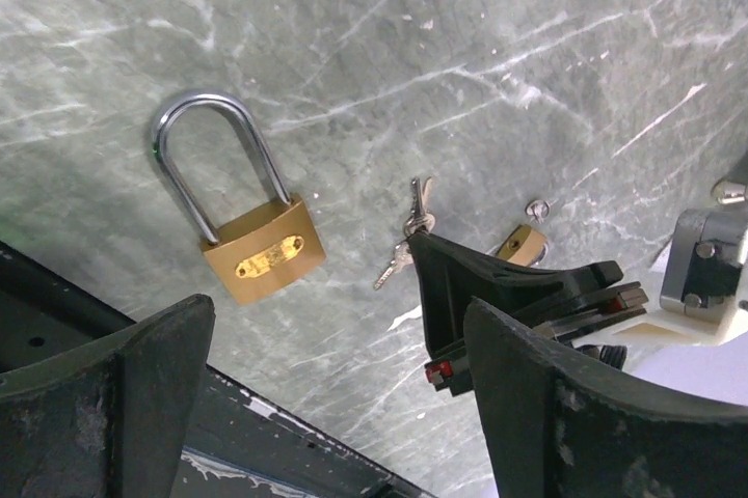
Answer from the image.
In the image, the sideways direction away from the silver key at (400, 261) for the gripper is left.
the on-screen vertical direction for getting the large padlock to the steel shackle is up
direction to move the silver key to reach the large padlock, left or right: left
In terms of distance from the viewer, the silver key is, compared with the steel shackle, farther.
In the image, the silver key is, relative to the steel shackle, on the right.
